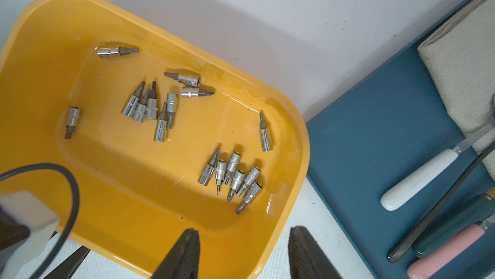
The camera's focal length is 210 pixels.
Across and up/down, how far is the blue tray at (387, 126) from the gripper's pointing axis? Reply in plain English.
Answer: Move 6.6 inches right and 0.9 inches down.
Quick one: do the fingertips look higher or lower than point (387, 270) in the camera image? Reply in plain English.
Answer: In the camera image, the fingertips appear higher than point (387, 270).
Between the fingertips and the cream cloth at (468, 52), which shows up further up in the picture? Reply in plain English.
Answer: In the picture, the cream cloth at (468, 52) appears further up.
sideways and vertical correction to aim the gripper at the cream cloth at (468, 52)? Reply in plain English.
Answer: Translate 8.9 inches right and 1.9 inches up.
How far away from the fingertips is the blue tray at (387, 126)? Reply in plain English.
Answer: 8.4 inches in a straight line.
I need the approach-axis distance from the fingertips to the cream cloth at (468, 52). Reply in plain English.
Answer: That'd be 5.5 inches.
